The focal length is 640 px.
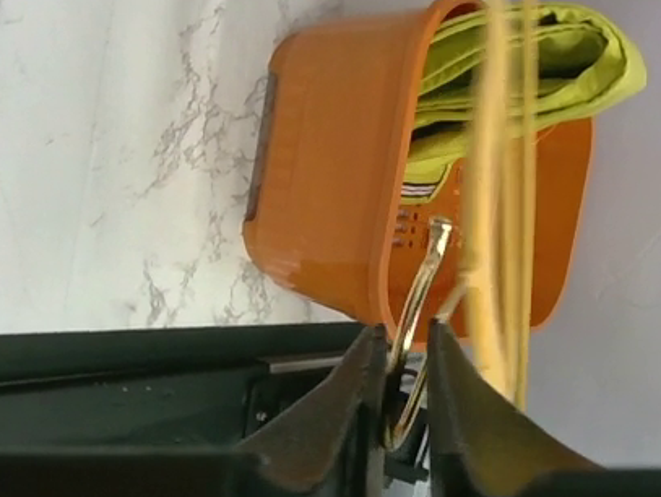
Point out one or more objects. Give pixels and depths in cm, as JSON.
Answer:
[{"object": "basket", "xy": [322, 164], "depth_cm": 48.7}, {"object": "trousers", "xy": [596, 62], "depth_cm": 42.0}]

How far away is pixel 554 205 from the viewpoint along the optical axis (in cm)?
73.1

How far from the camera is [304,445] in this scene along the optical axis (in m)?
0.082

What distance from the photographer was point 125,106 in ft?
1.519

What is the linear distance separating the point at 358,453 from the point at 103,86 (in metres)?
0.418

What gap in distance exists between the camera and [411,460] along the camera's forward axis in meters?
0.565

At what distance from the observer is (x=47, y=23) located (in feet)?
1.364

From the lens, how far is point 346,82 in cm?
47.5

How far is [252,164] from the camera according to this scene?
0.559 m

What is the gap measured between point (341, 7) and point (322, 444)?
1.904ft

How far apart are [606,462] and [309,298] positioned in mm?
484

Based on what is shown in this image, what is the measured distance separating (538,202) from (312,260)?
368mm

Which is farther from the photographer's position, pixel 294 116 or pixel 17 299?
pixel 294 116

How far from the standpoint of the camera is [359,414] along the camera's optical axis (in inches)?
3.70

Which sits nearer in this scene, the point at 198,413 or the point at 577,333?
the point at 198,413

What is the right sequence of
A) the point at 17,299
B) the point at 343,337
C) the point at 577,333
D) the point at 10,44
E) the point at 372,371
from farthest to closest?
the point at 577,333 → the point at 343,337 → the point at 17,299 → the point at 10,44 → the point at 372,371

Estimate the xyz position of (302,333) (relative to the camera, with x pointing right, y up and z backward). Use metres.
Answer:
(-0.026, -0.086, -0.650)

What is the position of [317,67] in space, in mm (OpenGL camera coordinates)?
(-9, 141, -503)
